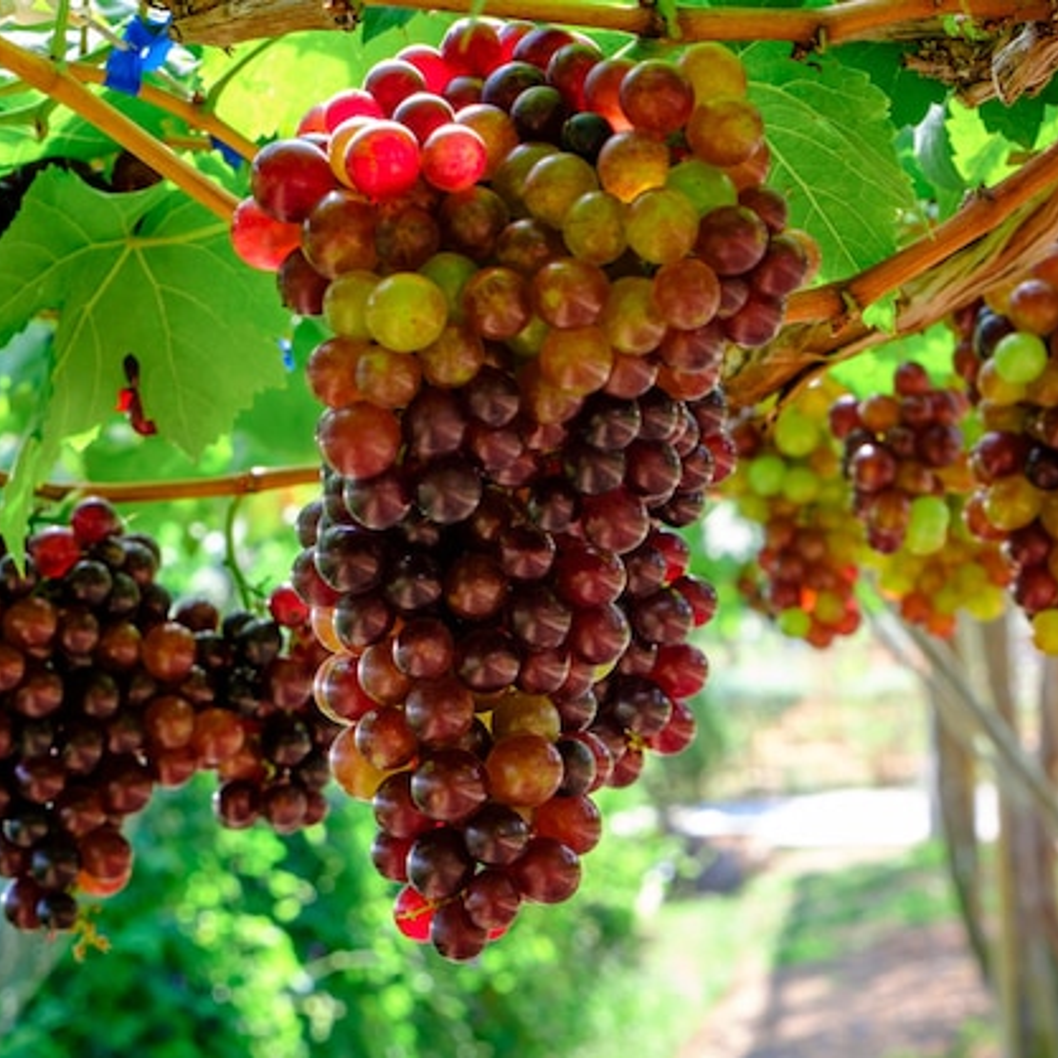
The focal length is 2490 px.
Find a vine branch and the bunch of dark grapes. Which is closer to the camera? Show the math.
Vine branch: at (64, 490), depth ≈ 87.3 cm
Bunch of dark grapes: at (513, 432), depth ≈ 57.6 cm
Comparison: 57.6 < 87.3
Closer: bunch of dark grapes
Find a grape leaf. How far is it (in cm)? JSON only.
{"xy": [125, 313], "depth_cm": 83.3}
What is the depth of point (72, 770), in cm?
80.9
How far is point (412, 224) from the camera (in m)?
0.57
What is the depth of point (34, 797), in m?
0.81
